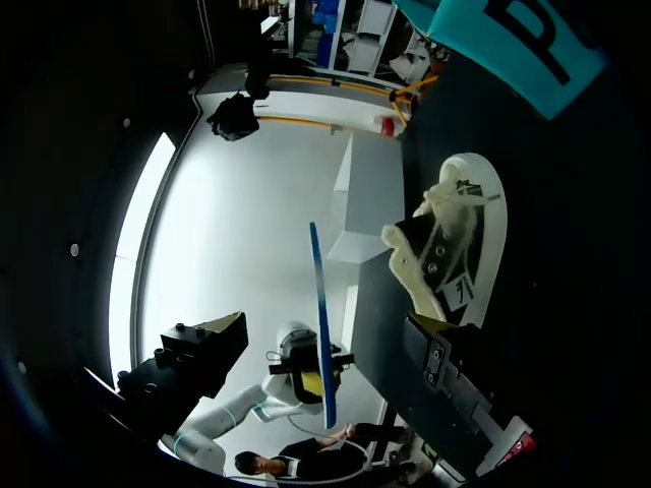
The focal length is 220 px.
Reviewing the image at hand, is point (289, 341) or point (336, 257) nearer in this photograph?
point (289, 341)

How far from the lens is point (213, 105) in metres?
1.926

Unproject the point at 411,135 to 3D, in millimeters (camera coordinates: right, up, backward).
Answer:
(213, 267, -466)

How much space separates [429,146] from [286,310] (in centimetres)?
150.7

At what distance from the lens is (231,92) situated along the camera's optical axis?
178.5 cm

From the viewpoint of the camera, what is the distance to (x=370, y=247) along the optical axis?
0.555 metres

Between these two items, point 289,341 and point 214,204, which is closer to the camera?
point 289,341

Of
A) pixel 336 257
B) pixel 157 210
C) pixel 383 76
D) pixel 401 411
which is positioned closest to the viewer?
pixel 401 411

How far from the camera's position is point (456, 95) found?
10.29 inches

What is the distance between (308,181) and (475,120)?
170.0 cm

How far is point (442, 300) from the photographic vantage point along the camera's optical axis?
0.193m

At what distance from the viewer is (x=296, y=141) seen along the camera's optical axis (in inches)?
75.90

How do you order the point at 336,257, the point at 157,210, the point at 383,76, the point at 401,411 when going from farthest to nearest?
the point at 383,76
the point at 157,210
the point at 336,257
the point at 401,411

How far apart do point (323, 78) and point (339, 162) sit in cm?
99.7

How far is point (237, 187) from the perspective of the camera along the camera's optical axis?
1782mm

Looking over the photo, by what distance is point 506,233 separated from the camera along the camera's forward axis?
0.176 m

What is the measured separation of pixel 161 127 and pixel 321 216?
202.2 centimetres

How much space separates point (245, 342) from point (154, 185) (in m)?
2.116

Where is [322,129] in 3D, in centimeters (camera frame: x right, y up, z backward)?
(-4.2, 113.4, -197.3)

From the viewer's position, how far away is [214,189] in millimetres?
1764

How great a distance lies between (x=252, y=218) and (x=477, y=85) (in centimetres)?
175.3

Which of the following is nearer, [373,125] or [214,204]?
[214,204]

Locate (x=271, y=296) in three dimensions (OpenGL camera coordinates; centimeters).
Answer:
(-43.6, -42.7, -160.0)
